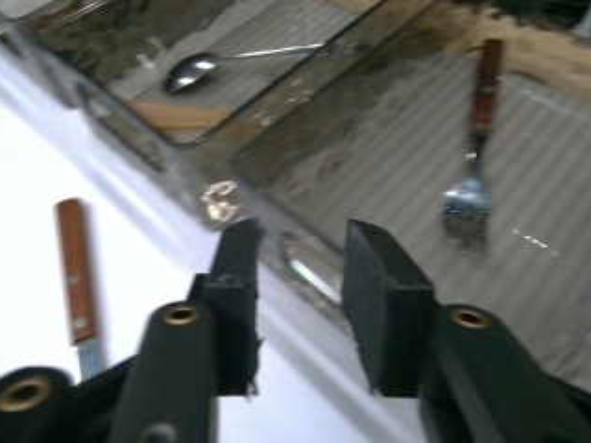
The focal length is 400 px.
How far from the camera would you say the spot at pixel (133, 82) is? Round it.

0.32 meters

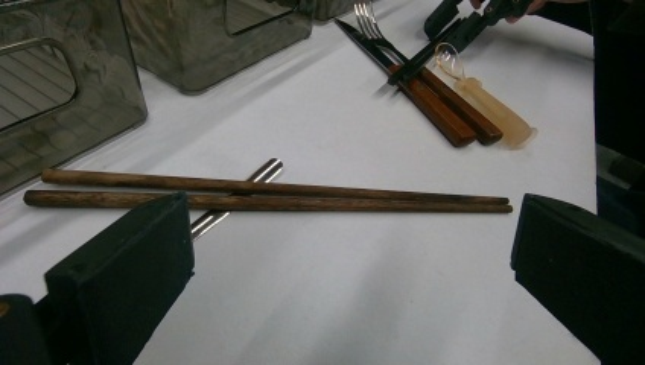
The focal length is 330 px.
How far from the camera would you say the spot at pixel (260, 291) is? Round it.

0.14 meters

